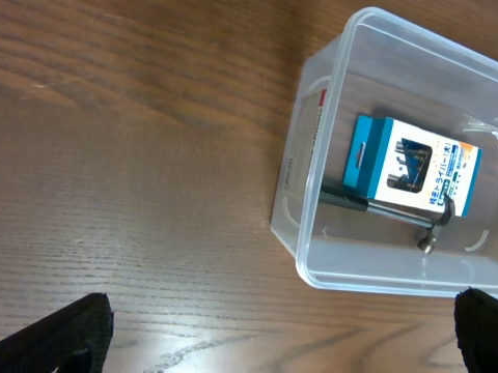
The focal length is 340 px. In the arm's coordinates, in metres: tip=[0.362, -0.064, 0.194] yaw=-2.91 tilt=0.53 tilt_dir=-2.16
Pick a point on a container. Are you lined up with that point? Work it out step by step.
Container: at (390, 70)
Spot straight below the gripper: (198, 203)
Offset right in the picture ≈ 0.173 m
Offset up in the picture ≈ 0.120 m
Picture right, in the arm's axes = (cos(yaw), sin(yaw)) = (cos(-2.91), sin(-2.91)) = (-0.973, -0.230)
Picture up, in the arm's axes = (-sin(yaw), cos(yaw)) = (0.230, -0.973)
Move = offset right · picture right + offset up · picture up = 0.173 · (-0.973, -0.230) + 0.120 · (0.230, -0.973) = (-0.141, -0.157) m
New position = tip + move = (0.362, -0.064) + (-0.141, -0.157) = (0.221, -0.221) m
Distance to move = √((-0.141)² + (-0.157)²) = 0.211 m
Lined up (within 0.02 m)? 0.211 ≥ 0.02, so no
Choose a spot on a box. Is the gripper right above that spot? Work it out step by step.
Box: at (411, 166)
Spot straight below the gripper: (198, 203)
Offset right in the picture ≈ 0.192 m
Offset up in the picture ≈ 0.031 m
Picture right, in the arm's axes = (cos(yaw), sin(yaw)) = (cos(-2.91), sin(-2.91)) = (-0.973, -0.230)
Picture up, in the arm's axes = (-sin(yaw), cos(yaw)) = (0.230, -0.973)
Move = offset right · picture right + offset up · picture up = 0.192 · (-0.973, -0.230) + 0.031 · (0.230, -0.973) = (-0.180, -0.074) m
New position = tip + move = (0.362, -0.064) + (-0.180, -0.074) = (0.182, -0.138) m
Distance to move = √((-0.180)² + (-0.074)²) = 0.195 m
Lined up (within 0.02 m)? 0.195 ≥ 0.02, so no
